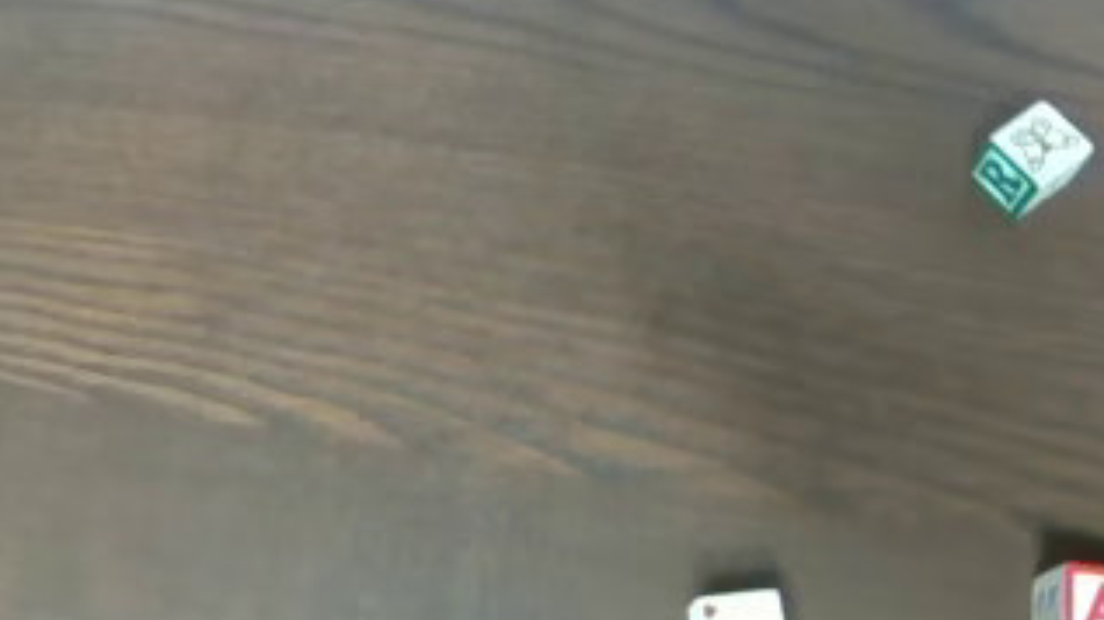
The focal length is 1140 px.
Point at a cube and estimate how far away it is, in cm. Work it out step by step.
Location: (1039, 151)
Endpoints: (1000, 128), (1061, 189)
Span in pixels = √((1061 - 1000)² + (189 - 128)²) = 86 px
Actual span ≈ 3.5 cm
Distance = focal length × actual span / span in pixels = 1140 × 3.5 / 86 = 46.4 cm
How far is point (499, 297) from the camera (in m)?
0.486
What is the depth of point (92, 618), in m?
0.453
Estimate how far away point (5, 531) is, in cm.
46.9
